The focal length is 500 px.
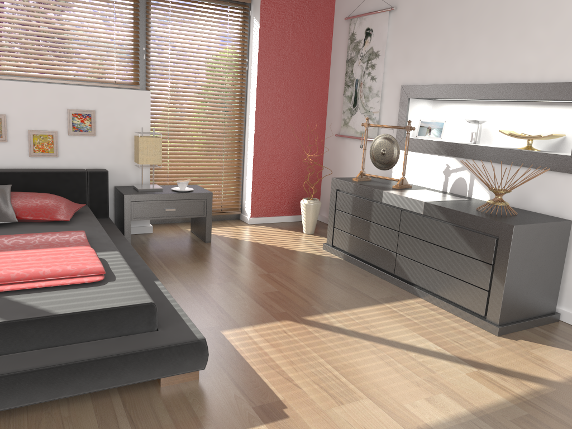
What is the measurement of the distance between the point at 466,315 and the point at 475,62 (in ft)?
5.72

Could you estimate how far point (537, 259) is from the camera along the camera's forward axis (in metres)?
2.71

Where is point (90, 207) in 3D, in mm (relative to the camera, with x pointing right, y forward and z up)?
(-1520, 3856, 54)

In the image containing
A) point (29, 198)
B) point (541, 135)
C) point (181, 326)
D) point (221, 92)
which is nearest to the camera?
point (181, 326)

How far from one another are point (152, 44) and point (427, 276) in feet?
9.93

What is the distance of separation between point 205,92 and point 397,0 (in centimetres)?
184

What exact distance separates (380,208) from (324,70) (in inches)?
78.9

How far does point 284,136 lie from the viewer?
4.85m

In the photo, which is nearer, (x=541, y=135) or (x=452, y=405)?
(x=452, y=405)

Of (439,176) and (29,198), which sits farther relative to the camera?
(439,176)

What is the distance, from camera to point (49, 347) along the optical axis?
1873 mm

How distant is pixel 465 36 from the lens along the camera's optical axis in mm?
3469

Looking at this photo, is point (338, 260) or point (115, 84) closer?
point (338, 260)

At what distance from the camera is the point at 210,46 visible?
450cm

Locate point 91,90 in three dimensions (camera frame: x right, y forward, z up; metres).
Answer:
(-1.51, 3.86, 0.96)

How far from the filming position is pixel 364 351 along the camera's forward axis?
239cm

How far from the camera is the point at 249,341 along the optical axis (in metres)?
2.42

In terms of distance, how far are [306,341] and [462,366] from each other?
74 cm

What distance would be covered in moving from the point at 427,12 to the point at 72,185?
9.82 feet

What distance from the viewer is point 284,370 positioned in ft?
7.12

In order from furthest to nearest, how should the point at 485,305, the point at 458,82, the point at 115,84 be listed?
the point at 115,84
the point at 458,82
the point at 485,305

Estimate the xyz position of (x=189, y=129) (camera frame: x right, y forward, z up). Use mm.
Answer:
(-896, 4578, 782)

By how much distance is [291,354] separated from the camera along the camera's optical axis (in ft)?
7.61
